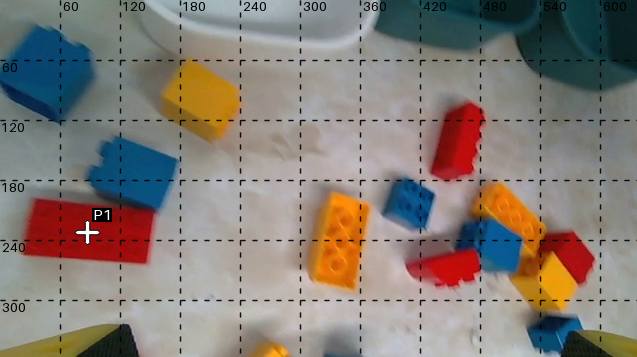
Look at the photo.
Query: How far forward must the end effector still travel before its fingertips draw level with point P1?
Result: Point P1 is 137 millimetres ahead.
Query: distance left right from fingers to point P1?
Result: Roughly 147 millimetres left for point P1.
